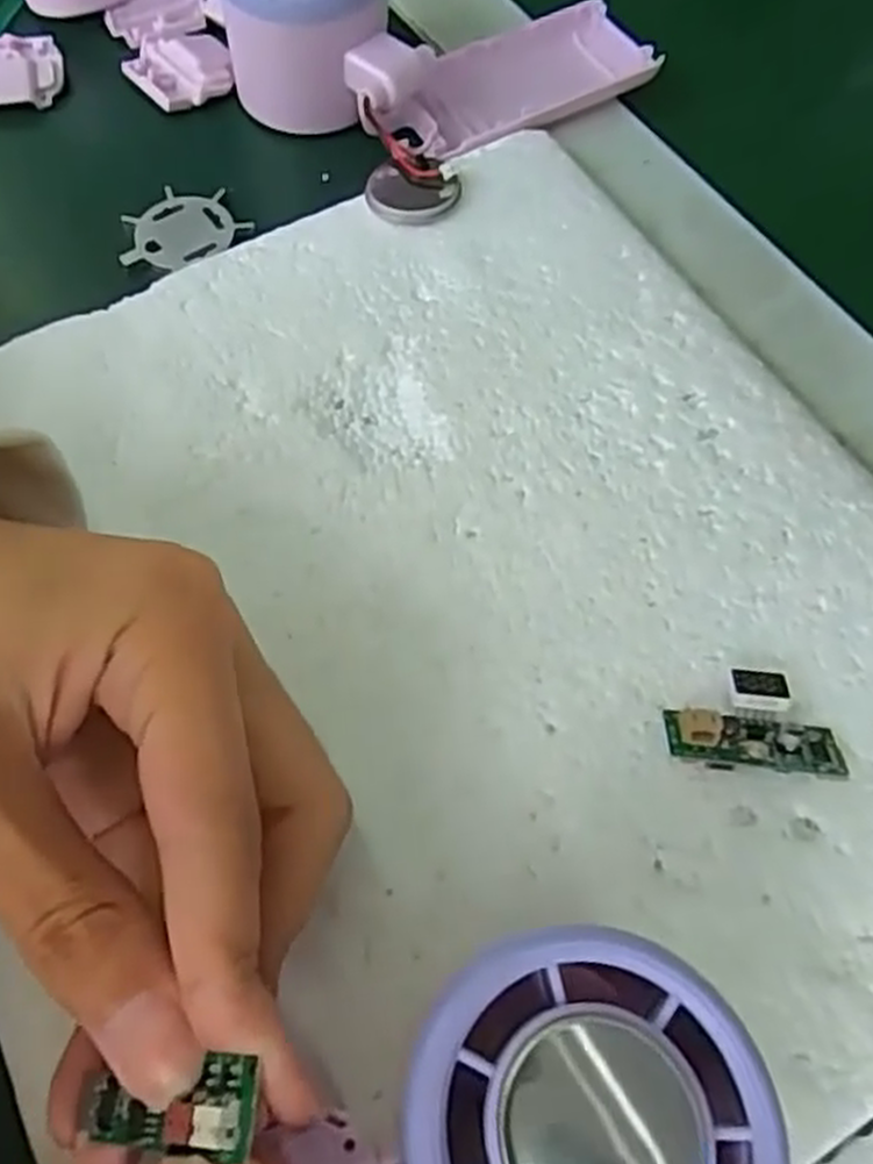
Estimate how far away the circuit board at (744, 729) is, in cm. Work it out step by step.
Edge pixels: (663, 721), (833, 734)
True size ≈ 3.9 cm
Size in the image = √((833 - 663)² + (734 - 721)²) = 170 px
Focal length ≈ 930 px
Distance from the camera = focal length · true size / size in the image = 930 · 3.9 / 170 = 21.3 cm
